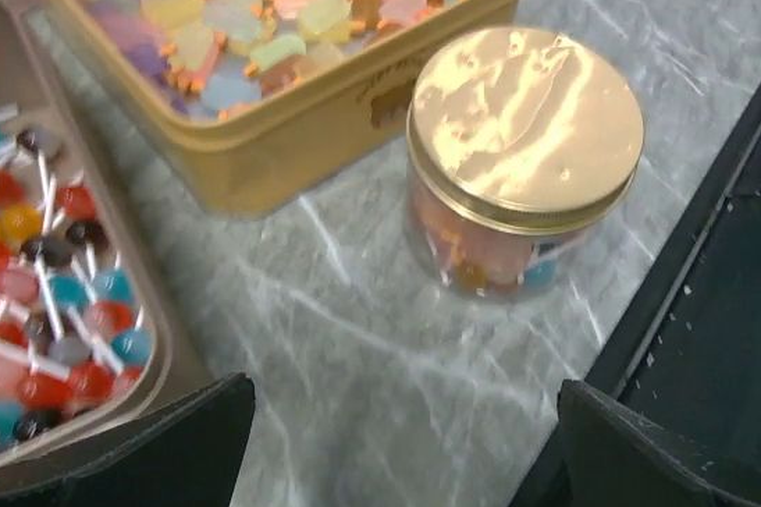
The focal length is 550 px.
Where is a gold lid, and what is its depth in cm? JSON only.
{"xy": [526, 123], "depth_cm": 19.1}
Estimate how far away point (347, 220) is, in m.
0.245
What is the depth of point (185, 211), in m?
0.239
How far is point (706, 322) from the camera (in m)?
0.240
